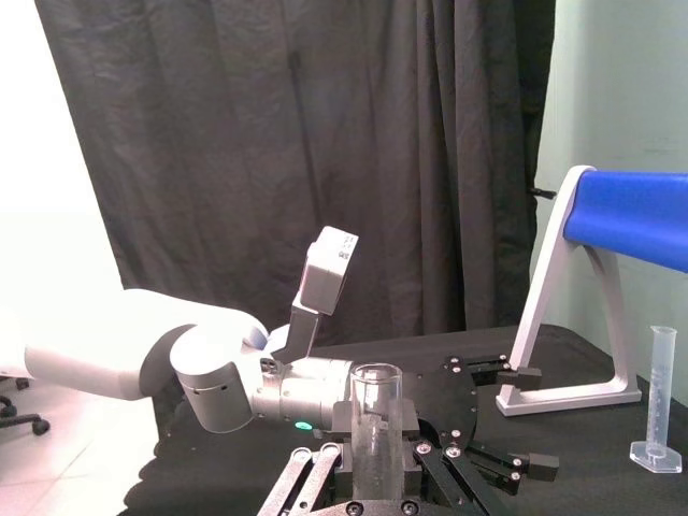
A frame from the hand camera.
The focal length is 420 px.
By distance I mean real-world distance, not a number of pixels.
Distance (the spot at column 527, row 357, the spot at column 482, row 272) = 0.378 m.
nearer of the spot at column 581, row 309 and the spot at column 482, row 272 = The spot at column 482, row 272.
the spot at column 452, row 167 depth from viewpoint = 0.915 m.
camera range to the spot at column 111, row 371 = 0.362 m.
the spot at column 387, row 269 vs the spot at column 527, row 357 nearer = The spot at column 527, row 357.
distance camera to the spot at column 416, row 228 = 1.056 m.
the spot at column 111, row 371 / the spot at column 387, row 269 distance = 0.852 m.
